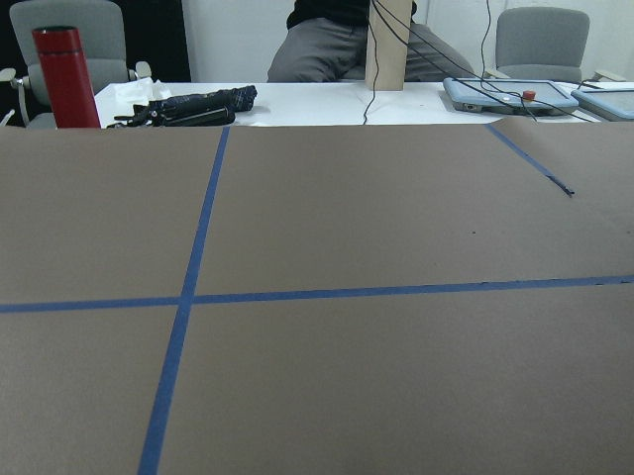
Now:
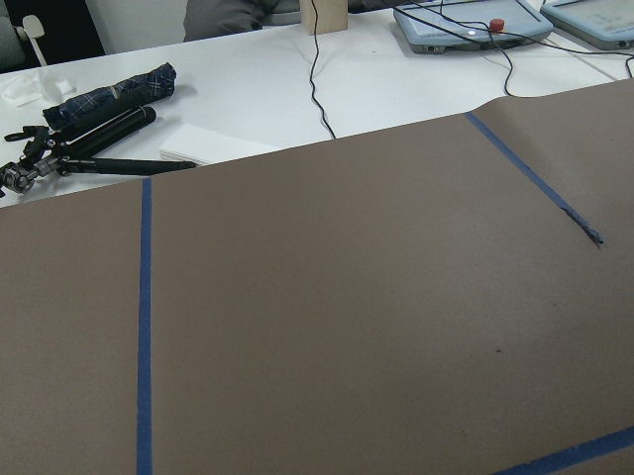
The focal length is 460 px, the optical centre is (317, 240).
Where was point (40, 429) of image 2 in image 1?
[126, 225]
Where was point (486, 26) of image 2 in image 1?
[520, 95]
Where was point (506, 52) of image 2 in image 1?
[535, 117]
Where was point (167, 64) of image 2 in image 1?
[252, 86]
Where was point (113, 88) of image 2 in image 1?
[205, 95]
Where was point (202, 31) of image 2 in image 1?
[281, 77]
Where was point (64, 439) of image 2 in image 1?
[143, 231]
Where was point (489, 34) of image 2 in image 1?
[522, 100]
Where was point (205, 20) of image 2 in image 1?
[287, 68]
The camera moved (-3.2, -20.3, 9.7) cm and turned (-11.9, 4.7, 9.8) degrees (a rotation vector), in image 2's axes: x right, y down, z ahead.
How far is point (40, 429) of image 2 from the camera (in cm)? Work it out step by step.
Same point in image 1: (126, 225)
Lens distortion: small
Corrected for the turn = (126, 225) rotated by (11.9, -4.7, -9.8) degrees = (67, 164)
Parallax in y = 164 − 429 = -265 px
Pixels from centre = 164 − 240 = -76 px
Depth = (focal length × move down − pixels from centre × move ahead) ÷ parallax = (460 × (-20.3) − (-76) × 9.7) ÷ (-265) = (-9338 − (-737.2)) ÷ (-265) = -8600.8 ÷ (-265) = 32.5 cm
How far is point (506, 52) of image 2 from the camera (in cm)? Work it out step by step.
Same point in image 1: (535, 117)
Lens distortion: small
Corrected for the turn = (535, 117) rotated by (11.9, -4.7, -9.8) degrees = (474, -22)
Parallax in y = -22 − 52 = -74 px
Pixels from centre = -22 − 240 = -262 px
Depth = (focal length × move down − pixels from centre × move ahead) ÷ parallax = (460 × (-20.3) − (-262) × 9.7) ÷ (-74) = (-9338 − (-2541.4)) ÷ (-74) = -6796.6 ÷ (-74) = 91.8 cm
